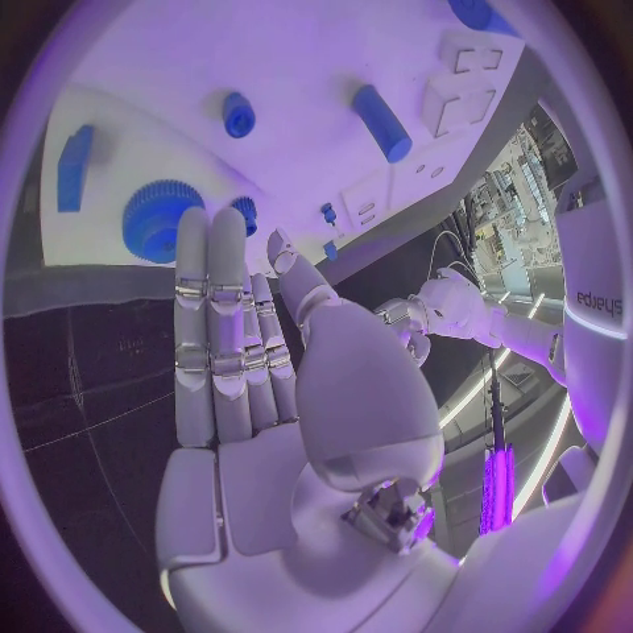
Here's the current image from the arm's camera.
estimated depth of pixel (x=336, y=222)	0.245 meters
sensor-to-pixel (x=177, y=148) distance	0.062 meters
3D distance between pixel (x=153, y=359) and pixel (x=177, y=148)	0.823 meters
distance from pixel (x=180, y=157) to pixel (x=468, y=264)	0.948 meters
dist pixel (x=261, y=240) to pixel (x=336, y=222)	0.112 meters
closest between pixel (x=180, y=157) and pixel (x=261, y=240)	pixel (x=180, y=157)
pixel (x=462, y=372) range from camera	1.068 meters
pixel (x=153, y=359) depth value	0.579 meters
